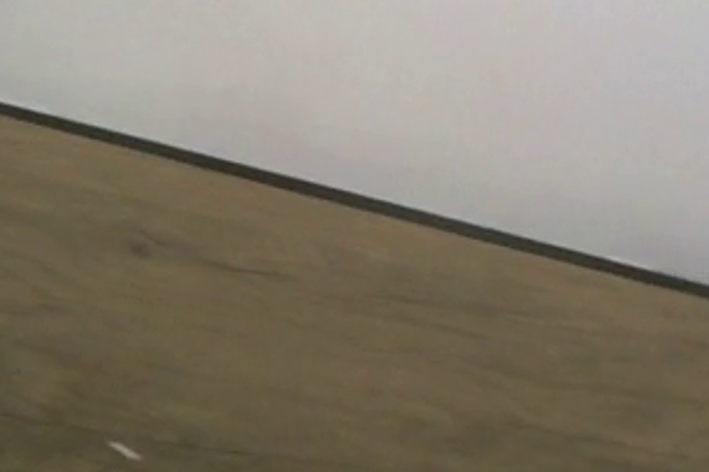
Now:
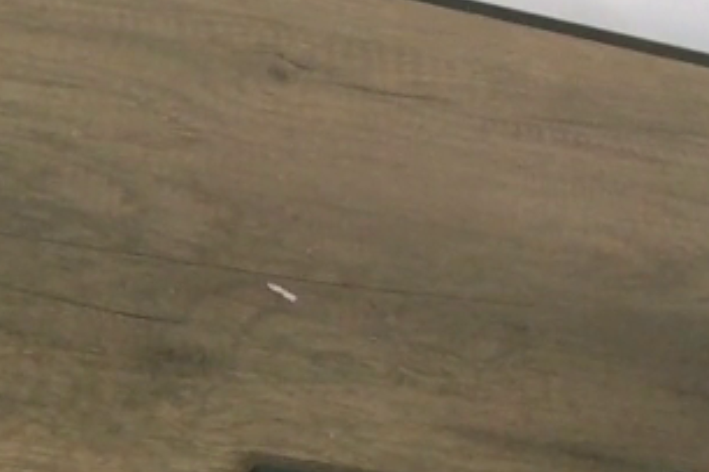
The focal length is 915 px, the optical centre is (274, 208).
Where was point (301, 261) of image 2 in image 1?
[144, 422]
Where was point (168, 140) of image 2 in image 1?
[31, 308]
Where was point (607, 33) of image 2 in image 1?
[440, 218]
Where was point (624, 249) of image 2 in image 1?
[438, 416]
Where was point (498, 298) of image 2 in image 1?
[322, 459]
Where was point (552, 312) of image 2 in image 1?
out of view
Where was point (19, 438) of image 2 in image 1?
out of view
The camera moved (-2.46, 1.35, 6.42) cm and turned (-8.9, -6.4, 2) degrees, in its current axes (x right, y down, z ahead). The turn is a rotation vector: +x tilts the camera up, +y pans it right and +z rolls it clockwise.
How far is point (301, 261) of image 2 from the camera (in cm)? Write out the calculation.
Same point in image 1: (144, 422)
Lens distortion: small
Corrected for the turn = (144, 422) rotated by (8.9, 6.4, -2) degrees = (254, 277)
Disparity in x = 254 − 301 = -47 px
Pixels from centre = 254 − 274 = -20 px
Depth = (focal length × move right − pixels from centre × move ahead) ÷ disparity = (915 × (-2.46) − (-20) × 6.42) ÷ (-47) = (-2250.9 − (-128.4)) ÷ (-47) = -2122.5 ÷ (-47) = 45.2 cm
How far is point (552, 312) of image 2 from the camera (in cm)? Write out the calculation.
Same point in image 1: out of view, so can't triangulate
Estimated depth ≈ 46.3 cm
